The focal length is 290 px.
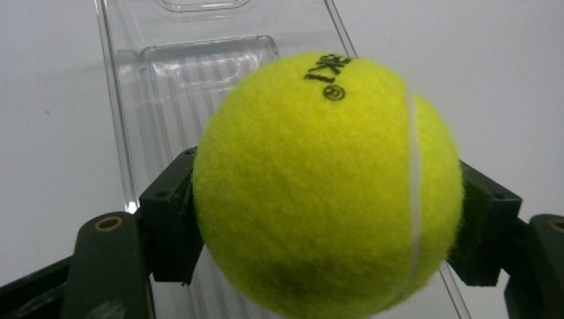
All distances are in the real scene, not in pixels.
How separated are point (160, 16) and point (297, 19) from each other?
0.102m

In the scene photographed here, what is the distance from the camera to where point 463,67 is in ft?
0.810

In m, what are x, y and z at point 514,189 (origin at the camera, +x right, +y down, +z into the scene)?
(0.175, 0.022, 0.216)

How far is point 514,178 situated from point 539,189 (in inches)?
0.86

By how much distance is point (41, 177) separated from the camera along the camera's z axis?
6.27 inches

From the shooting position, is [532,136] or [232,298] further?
[532,136]

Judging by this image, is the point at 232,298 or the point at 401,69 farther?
the point at 401,69

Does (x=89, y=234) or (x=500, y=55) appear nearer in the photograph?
(x=89, y=234)

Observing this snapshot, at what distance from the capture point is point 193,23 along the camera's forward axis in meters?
0.208

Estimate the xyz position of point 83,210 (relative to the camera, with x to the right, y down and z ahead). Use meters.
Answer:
(-0.109, 0.028, 0.158)

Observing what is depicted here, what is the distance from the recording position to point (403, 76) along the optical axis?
0.230 metres

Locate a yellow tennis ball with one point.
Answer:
(326, 185)

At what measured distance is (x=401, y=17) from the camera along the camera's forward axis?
0.252 meters

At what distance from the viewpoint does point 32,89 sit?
17.3cm

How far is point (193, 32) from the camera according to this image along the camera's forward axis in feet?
0.674

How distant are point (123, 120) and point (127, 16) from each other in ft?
0.257

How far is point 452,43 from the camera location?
10.00 inches

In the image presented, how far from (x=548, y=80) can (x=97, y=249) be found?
1.181ft

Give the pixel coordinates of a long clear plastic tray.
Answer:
(165, 73)
